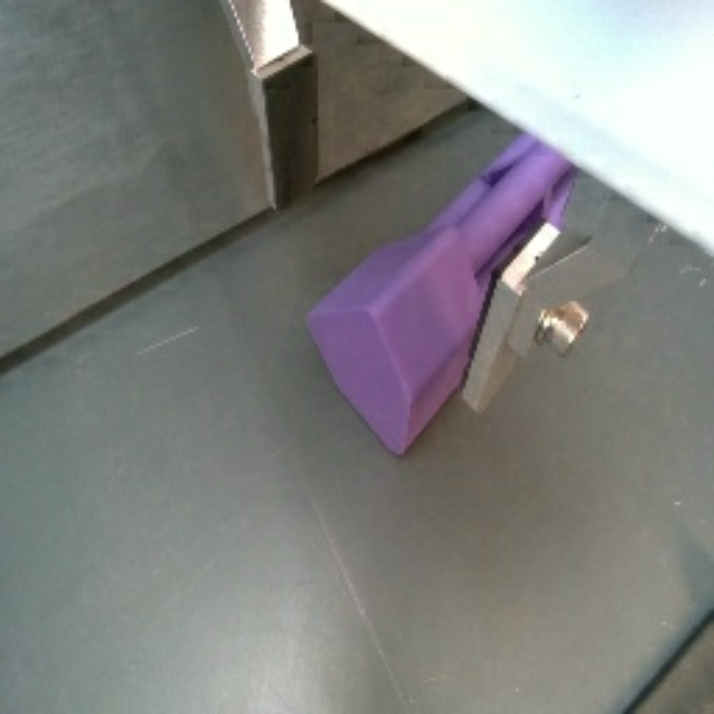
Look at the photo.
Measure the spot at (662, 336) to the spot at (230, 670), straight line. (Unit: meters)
About 0.203 metres apart.

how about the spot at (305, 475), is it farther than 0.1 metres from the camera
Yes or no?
Yes

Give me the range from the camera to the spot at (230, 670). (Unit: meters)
It's roughly 0.145 metres from the lens.

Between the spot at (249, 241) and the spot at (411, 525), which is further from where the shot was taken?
The spot at (249, 241) is farther.

